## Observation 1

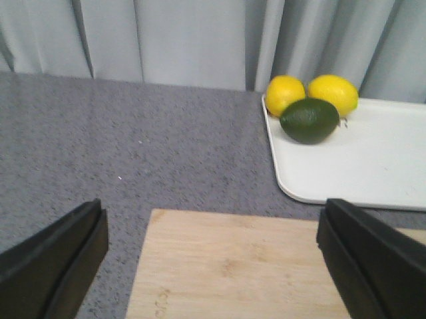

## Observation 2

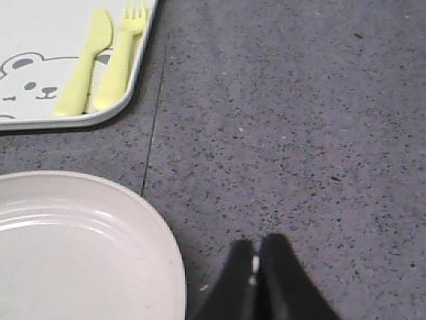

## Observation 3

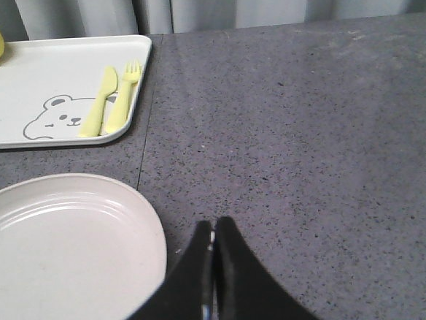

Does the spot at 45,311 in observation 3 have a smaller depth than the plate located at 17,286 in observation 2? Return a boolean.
true
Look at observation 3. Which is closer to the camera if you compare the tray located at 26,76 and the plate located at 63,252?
the plate
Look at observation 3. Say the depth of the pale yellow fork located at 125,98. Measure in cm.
44.8 centimeters
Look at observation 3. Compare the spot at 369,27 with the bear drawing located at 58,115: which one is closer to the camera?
the bear drawing located at 58,115
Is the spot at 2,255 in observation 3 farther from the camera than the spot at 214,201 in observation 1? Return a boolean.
false
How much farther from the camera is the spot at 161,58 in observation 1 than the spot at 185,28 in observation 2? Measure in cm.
7.8 centimeters
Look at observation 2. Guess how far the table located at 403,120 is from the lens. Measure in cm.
37.7 centimeters
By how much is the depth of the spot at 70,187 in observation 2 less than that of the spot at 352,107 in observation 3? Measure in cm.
9.0 centimeters
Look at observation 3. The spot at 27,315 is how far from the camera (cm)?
26.3 centimeters
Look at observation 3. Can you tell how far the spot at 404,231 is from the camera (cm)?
29.7 centimeters
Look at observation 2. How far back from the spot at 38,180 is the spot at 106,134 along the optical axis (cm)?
6.2 centimeters
